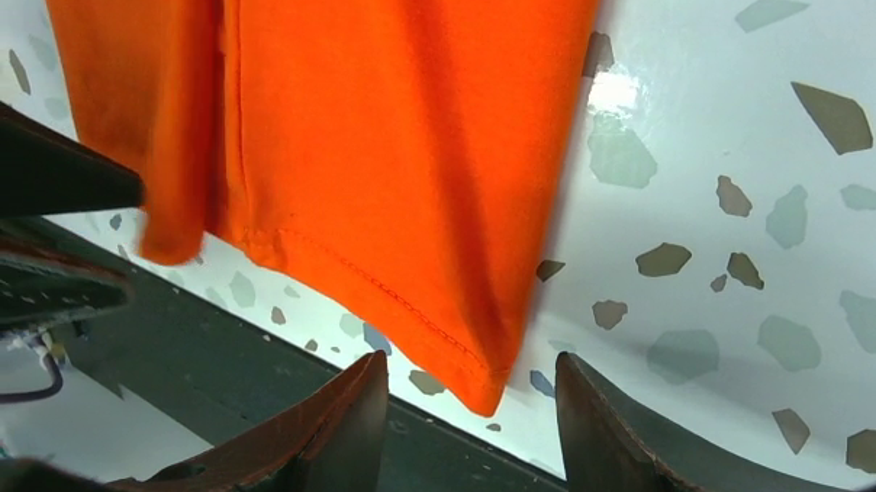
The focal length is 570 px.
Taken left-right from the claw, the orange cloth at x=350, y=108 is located 3.5 cm to the left.
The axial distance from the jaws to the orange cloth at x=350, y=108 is 6.4 cm.
